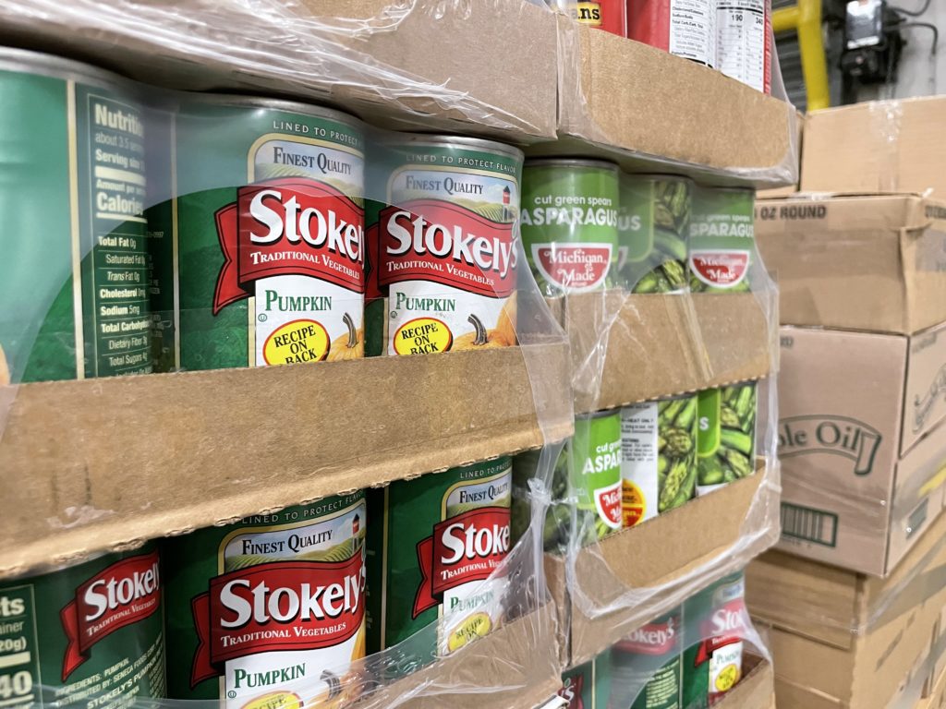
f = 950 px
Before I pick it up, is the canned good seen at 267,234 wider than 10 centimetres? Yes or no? No
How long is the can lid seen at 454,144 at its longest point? About 7 centimetres
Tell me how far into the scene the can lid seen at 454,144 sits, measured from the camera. About 45 centimetres
